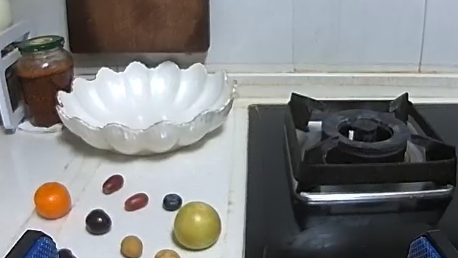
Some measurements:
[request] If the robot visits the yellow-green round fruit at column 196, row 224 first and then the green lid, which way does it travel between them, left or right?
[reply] Left.
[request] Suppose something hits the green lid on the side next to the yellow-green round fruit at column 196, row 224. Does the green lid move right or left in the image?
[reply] Left.
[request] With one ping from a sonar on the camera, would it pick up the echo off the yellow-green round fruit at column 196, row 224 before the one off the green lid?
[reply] Yes.
